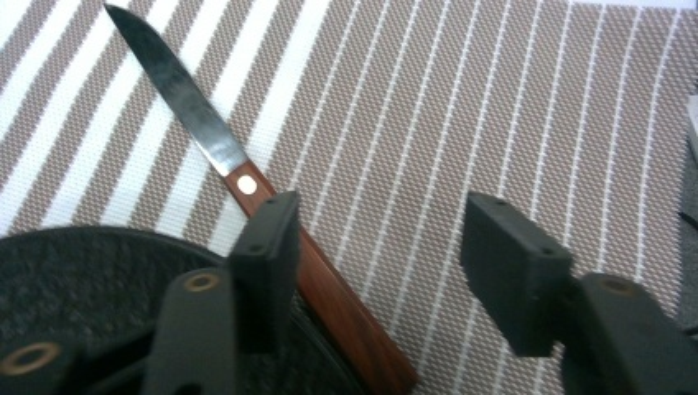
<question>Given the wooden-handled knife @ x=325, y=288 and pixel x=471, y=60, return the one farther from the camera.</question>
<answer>Pixel x=471, y=60.</answer>
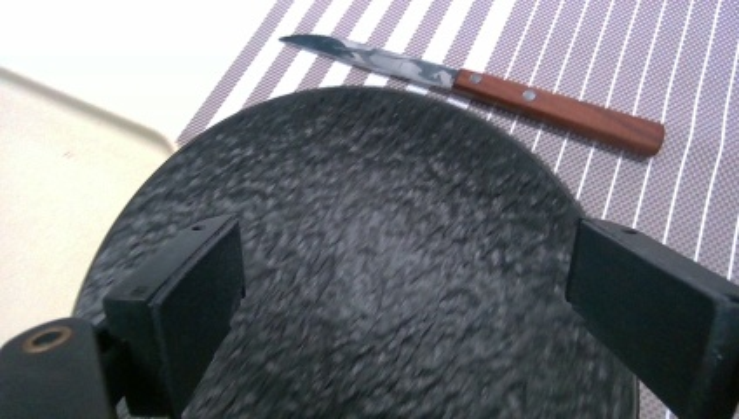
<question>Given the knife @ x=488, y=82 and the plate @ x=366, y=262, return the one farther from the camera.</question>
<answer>The knife.</answer>
